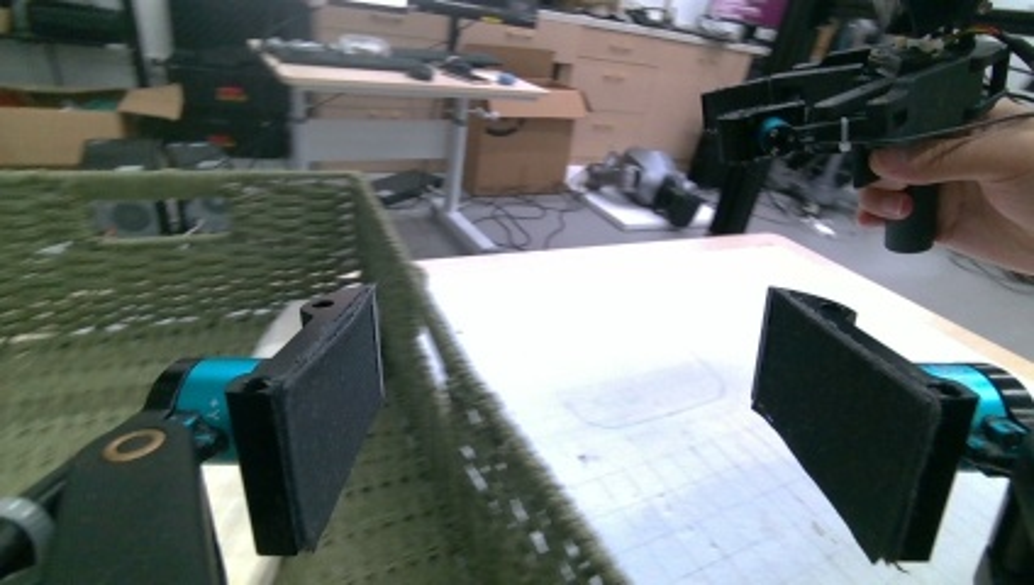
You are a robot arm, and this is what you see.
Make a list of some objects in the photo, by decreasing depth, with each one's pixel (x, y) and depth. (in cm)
- wooden drawer cabinet: [596, 135]; 311.5 cm
- wooden drawer cabinet: [606, 86]; 299.1 cm
- wooden drawer cabinet: [606, 45]; 286.9 cm
- cardboard box: [527, 147]; 259.2 cm
- wooden drawer cabinet: [323, 106]; 230.8 cm
- cardboard box: [40, 127]; 193.0 cm
- white desk: [313, 142]; 180.8 cm
- black keyboard: [284, 52]; 150.0 cm
- white desk: [627, 369]; 43.5 cm
- green woven basket: [442, 488]; 28.5 cm

